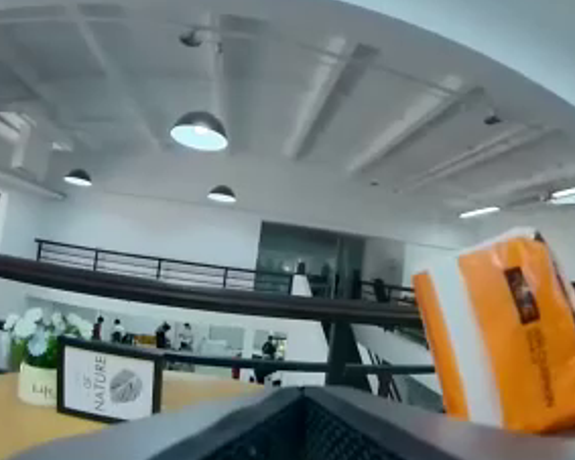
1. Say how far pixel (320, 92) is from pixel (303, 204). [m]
about 2.560 metres
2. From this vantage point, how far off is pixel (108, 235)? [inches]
about 208.3 inches
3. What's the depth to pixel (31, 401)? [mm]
about 413 millimetres
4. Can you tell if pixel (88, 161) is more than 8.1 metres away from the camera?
no
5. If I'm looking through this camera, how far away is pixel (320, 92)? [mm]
about 3539 millimetres
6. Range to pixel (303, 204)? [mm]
about 5806 millimetres
